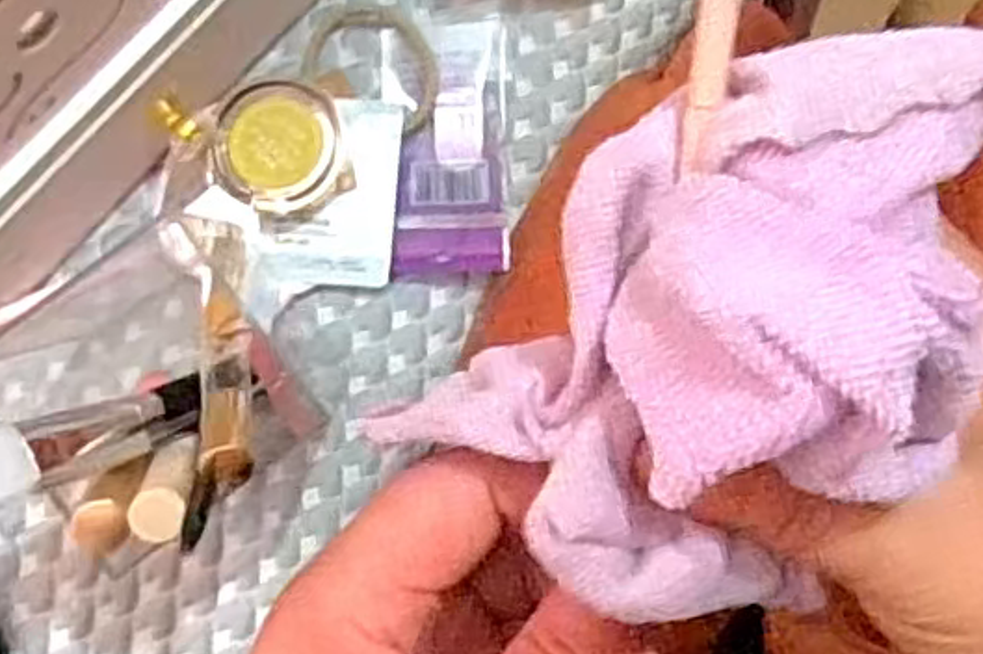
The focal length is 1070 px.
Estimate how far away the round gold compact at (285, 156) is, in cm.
39.0
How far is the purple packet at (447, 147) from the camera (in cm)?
40.3
